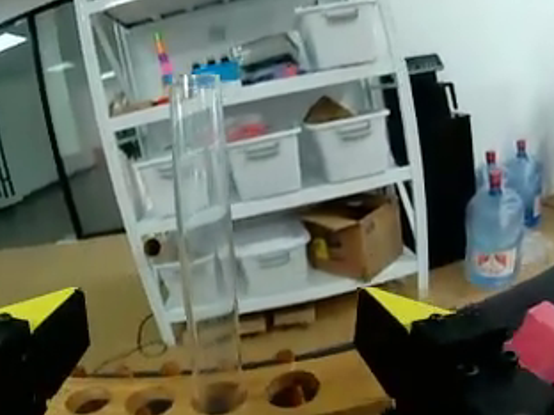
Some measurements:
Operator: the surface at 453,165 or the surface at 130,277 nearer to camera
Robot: surface at 453,165
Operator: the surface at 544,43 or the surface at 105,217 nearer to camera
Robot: surface at 544,43
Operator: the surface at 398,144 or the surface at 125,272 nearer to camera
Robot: surface at 398,144
